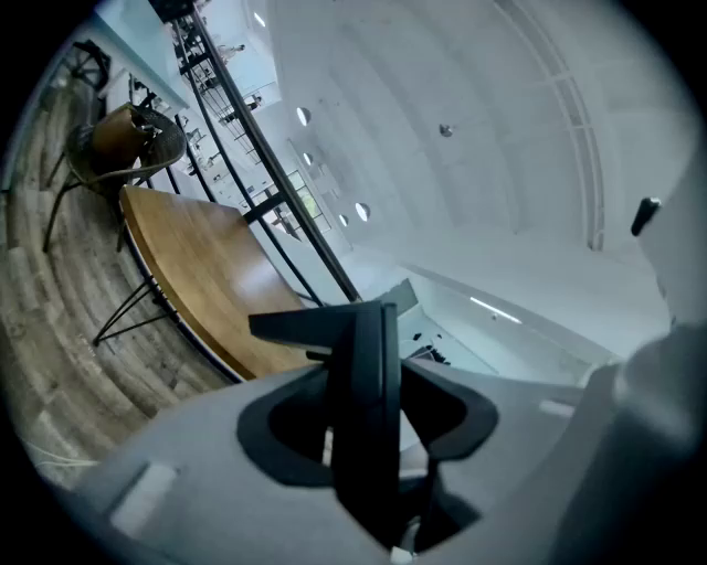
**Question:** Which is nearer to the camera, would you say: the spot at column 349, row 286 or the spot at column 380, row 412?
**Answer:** The spot at column 380, row 412.

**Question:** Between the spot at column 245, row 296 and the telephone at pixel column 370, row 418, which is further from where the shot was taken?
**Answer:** The spot at column 245, row 296.

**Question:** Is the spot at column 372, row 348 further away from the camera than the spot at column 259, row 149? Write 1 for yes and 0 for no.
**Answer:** 0

